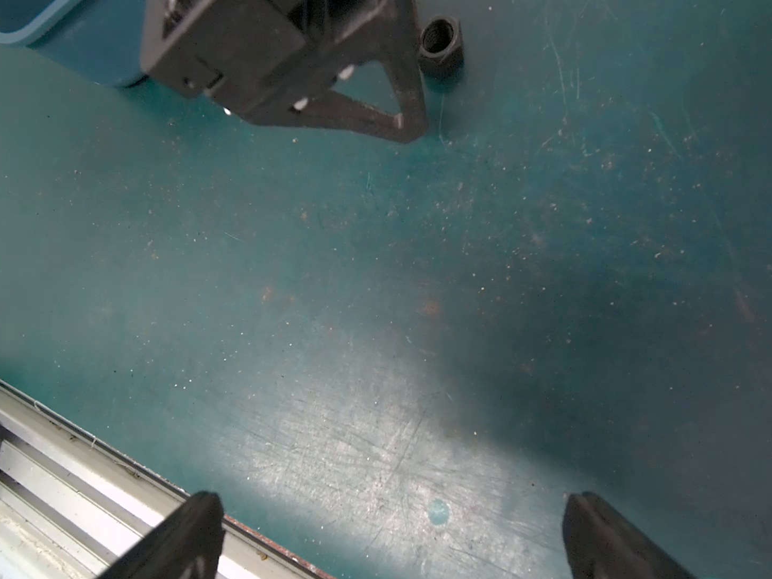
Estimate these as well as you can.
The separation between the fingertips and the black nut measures 21cm.
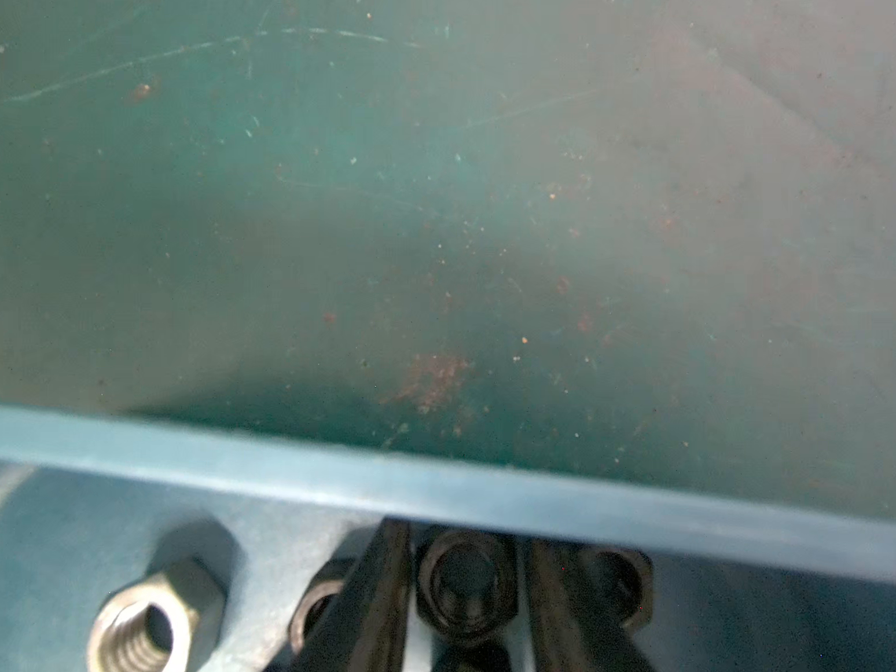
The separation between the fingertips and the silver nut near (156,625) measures 8cm.
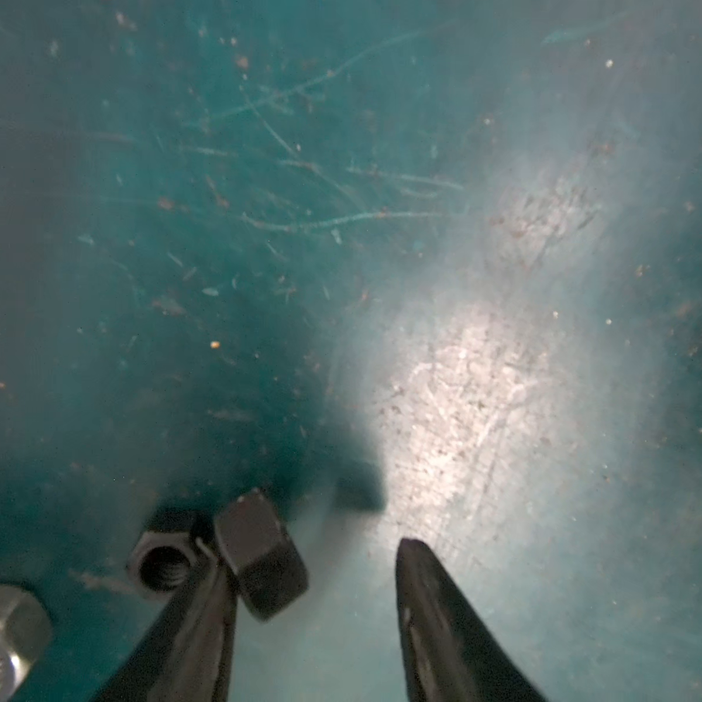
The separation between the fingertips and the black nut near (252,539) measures 2cm.
